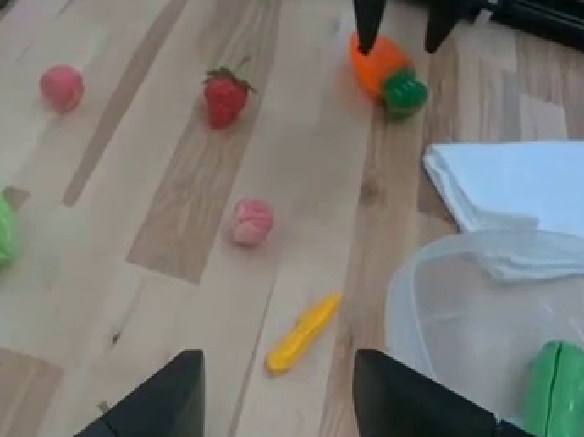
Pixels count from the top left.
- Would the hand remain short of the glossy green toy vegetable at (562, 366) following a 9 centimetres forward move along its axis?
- yep
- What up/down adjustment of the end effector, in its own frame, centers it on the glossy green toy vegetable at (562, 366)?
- 10.1 centimetres down
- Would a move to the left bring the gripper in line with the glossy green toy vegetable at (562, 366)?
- nope
